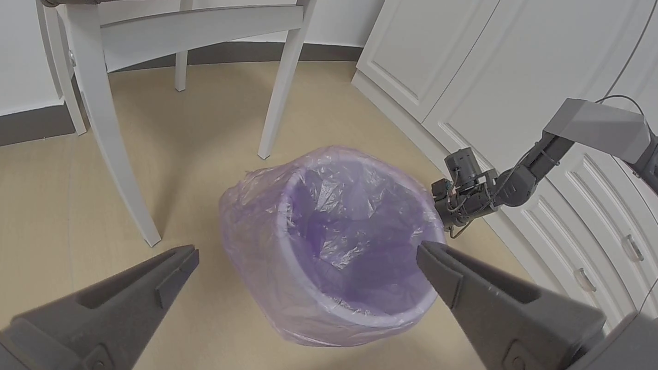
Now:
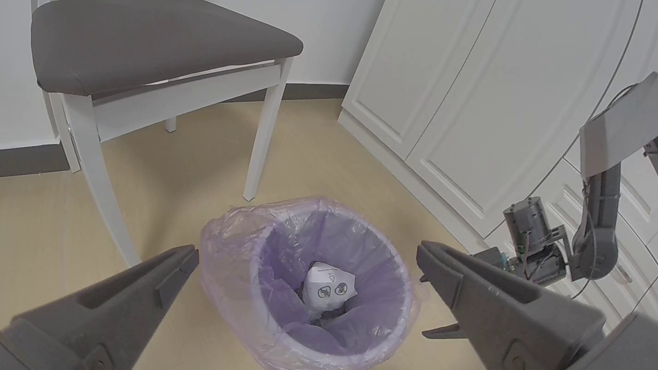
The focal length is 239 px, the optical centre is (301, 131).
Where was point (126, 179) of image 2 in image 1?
[134, 138]
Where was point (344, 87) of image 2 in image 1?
[359, 49]
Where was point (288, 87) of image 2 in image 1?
[304, 44]
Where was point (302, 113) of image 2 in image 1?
[315, 75]
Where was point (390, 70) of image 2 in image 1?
[408, 30]
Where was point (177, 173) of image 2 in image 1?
[188, 132]
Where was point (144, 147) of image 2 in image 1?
[153, 107]
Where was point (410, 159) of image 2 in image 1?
[427, 122]
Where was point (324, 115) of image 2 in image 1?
[337, 77]
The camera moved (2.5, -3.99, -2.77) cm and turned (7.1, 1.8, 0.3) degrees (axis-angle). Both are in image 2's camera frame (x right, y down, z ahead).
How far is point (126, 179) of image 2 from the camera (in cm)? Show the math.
Match in image 1: (134, 138)
Lens distortion: too large to triangulate
Depth ≈ 53.7 cm
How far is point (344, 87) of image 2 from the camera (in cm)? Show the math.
Match in image 1: (359, 49)
Lens distortion: small
Without the rotation = (359, 49) rotated by (-7.1, -1.8, -0.3) degrees = (349, 81)
Disparity in y = 81 - 87 = -6 px, too small to triangulate
Depth ≈ 135.9 cm
